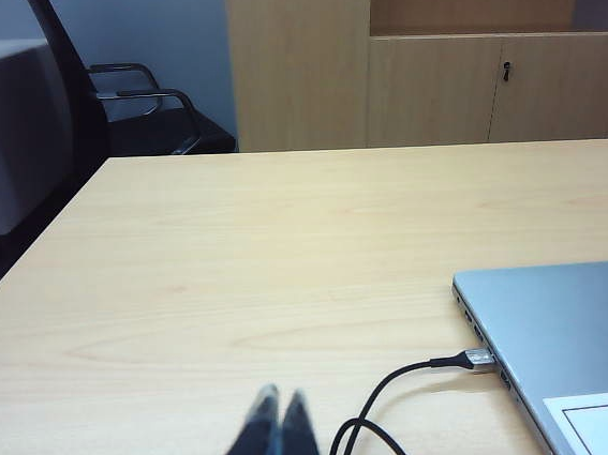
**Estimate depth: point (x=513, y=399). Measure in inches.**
11.6 in.

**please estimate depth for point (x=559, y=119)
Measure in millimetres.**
1969 mm.

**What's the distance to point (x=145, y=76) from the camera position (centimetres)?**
227.3 cm.

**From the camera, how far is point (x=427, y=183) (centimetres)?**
60.4 cm.

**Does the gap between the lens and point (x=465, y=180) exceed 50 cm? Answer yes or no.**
Yes.

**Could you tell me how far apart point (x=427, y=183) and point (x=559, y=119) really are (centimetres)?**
168.3 cm.

